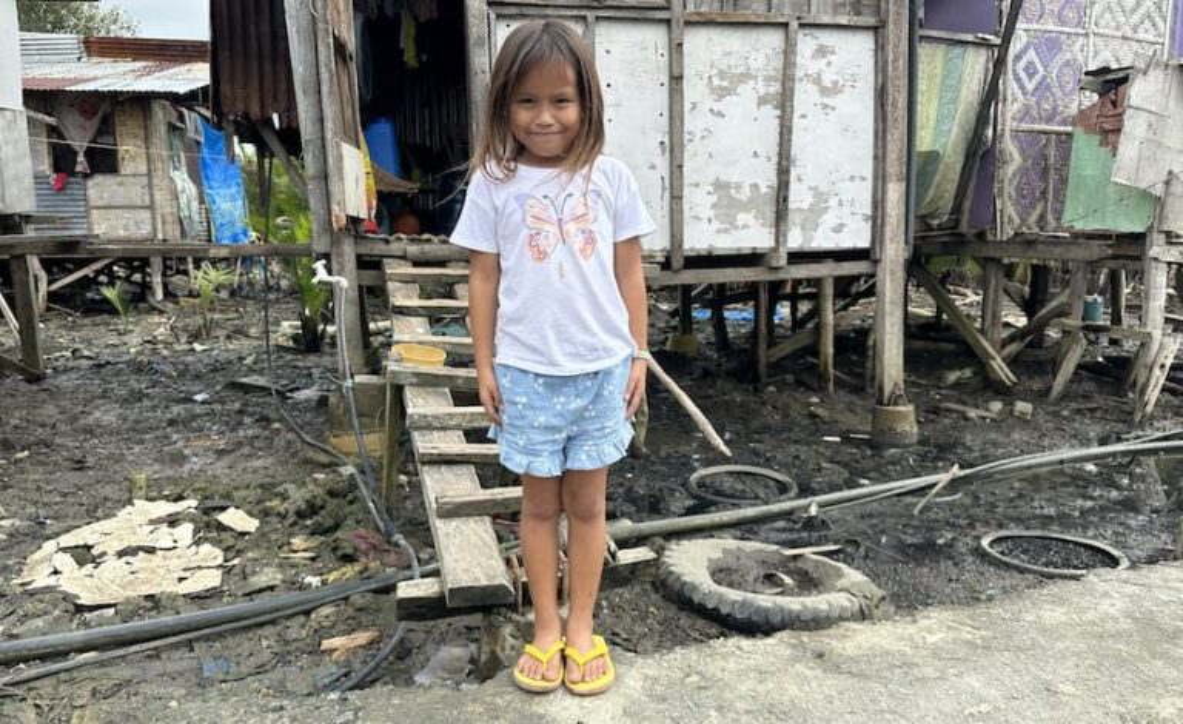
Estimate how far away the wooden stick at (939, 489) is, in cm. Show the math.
Endpoints: (912, 512), (959, 466)
Actual size ~ 38.3 cm
Size in pixels = sqrt((959 - 912)**2 + (512 - 466)**2) = 66 px
Focal length ~ 830 px
Depth = focal length * actual size / size in pixels = 830 * 38.3 / 66 = 481.7 cm
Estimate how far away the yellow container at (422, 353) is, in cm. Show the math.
Endpoints: (391, 351), (446, 357)
Actual size ~ 29.5 cm
Size in pixels = sqrt((446 - 391)**2 + (357 - 351)**2) = 55 px
Depth = focal length * actual size / size in pixels = 830 * 29.5 / 55 = 445.2 cm
